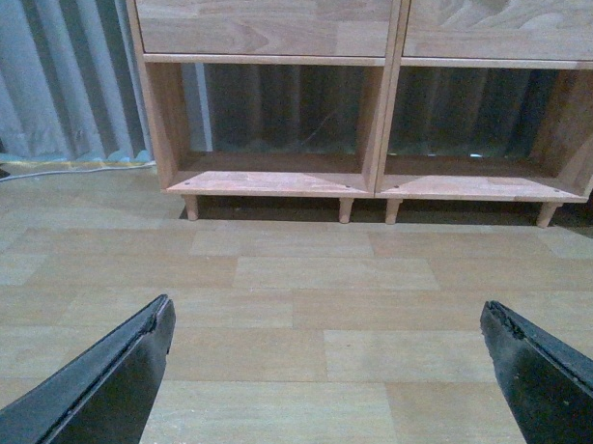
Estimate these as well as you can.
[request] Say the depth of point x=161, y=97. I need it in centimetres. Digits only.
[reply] 102.0
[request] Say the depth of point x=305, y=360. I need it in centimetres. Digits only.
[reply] 71.1
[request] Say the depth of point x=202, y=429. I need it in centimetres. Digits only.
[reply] 59.5
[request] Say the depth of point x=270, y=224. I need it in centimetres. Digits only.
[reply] 112.7
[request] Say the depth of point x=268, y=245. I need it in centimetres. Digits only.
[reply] 103.4
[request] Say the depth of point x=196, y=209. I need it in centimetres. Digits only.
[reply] 111.9
